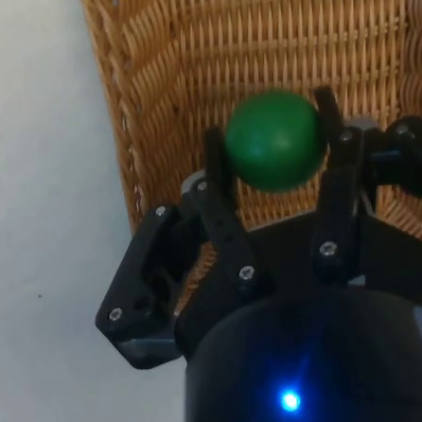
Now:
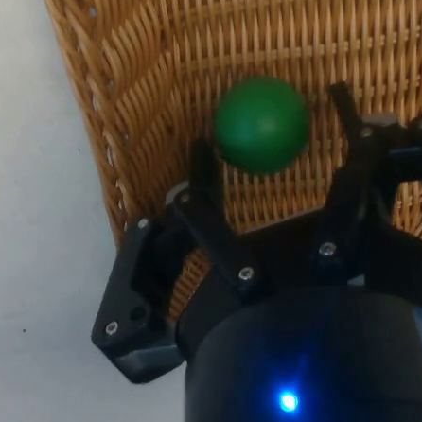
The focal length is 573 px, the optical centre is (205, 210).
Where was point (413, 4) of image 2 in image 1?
[381, 4]
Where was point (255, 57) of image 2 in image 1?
[249, 46]
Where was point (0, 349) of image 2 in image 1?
[17, 312]
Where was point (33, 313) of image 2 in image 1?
[48, 278]
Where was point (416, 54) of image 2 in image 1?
[385, 47]
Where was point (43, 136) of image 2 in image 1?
[65, 114]
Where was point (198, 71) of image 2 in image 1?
[200, 58]
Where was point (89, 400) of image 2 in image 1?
[94, 365]
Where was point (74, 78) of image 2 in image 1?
[98, 54]
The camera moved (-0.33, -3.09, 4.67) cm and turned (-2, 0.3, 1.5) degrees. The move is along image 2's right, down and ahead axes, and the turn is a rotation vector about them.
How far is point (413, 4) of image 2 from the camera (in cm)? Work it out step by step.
Same point in image 1: (381, 4)
Lens distortion: small
With the camera's turn undone = (381, 4) rotated by (2, -0.3, -1.5) degrees = (374, -23)
Shift in x = 374 - 413 = -39 px
Pixels from centre = 374 - 205 = 169 px
Depth = (focal length * move right - pixels from centre * move ahead) / shift = (573 * (-0.33) - 169 * 4.67) / (-39) = (-189.09 - 789.23) / (-39) = -978.32 / (-39) = 25.1 cm
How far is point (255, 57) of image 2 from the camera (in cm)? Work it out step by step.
Same point in image 1: (249, 46)
Lens distortion: small
With the camera's turn undone = (249, 46) rotated by (2, -0.3, -1.5) degrees = (242, 23)
Shift in y = 23 - 57 = -34 px
Pixels from centre = 23 - 210 = -187 px
Depth = (focal length * move down - pixels from centre * move ahead) / shift = (573 * (-3.09) - (-187) * 4.67) / (-34) = (-1770.57 - (-873.29)) / (-34) = -897.28 / (-34) = 26.4 cm
